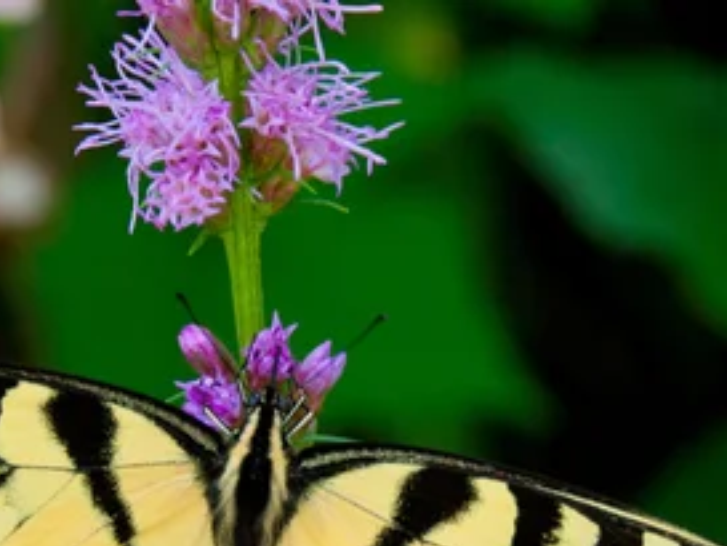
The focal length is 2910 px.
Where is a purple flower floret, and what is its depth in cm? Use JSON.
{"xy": [166, 134], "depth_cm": 22.0}
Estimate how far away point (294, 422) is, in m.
0.228
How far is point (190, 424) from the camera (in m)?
0.236
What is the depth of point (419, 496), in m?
0.238
